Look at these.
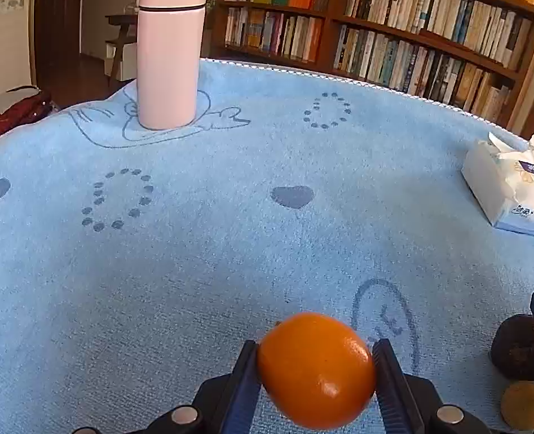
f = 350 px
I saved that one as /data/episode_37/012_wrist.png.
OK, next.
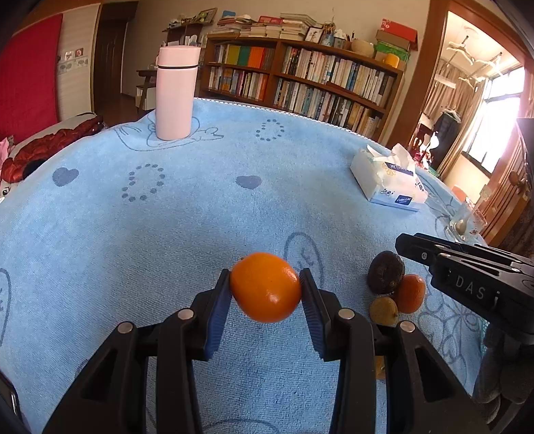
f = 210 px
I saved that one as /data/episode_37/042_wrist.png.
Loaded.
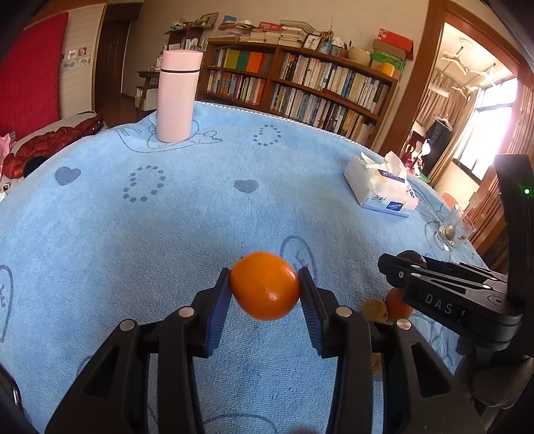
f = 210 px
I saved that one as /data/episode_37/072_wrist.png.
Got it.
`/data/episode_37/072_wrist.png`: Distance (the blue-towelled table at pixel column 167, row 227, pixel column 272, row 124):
32 cm
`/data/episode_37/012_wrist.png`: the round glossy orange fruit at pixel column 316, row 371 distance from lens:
9 cm
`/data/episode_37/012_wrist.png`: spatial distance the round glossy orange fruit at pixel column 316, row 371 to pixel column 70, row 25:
550 cm
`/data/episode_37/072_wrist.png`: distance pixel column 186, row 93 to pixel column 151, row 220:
21 cm
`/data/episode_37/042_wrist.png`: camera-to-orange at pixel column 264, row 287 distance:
10 cm
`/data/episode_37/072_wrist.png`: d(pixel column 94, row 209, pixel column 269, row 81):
149 cm
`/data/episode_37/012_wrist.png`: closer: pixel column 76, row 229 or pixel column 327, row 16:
pixel column 76, row 229
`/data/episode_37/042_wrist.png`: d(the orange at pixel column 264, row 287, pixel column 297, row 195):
17 cm
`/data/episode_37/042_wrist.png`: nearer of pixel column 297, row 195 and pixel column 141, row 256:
pixel column 141, row 256
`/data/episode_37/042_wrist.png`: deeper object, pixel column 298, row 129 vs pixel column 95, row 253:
pixel column 298, row 129
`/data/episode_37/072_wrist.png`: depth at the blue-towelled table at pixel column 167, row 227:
18 cm
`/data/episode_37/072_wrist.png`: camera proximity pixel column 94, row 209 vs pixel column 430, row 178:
pixel column 94, row 209
